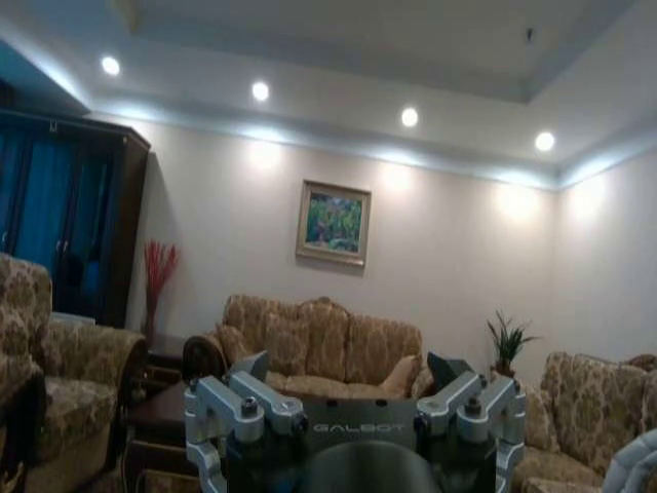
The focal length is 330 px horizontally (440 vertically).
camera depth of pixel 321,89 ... 3.25 m.
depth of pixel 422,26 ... 2.50 m.
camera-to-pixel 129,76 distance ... 3.53 m.
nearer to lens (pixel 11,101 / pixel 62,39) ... Pixel 62,39.
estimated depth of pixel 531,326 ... 3.74 m.
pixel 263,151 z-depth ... 3.84 m.
